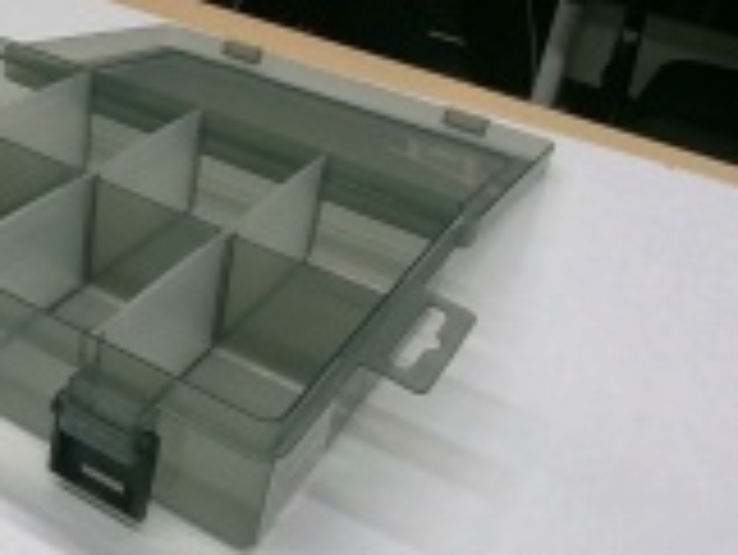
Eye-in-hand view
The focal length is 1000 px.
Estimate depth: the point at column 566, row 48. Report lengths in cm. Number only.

165

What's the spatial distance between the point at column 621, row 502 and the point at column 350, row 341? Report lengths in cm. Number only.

9

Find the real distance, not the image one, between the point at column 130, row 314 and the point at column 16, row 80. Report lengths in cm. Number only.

17

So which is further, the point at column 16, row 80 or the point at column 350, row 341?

point at column 16, row 80

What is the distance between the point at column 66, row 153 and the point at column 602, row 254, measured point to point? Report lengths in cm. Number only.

21

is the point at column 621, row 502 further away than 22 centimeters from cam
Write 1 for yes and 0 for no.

1

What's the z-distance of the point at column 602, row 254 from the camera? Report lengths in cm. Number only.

40

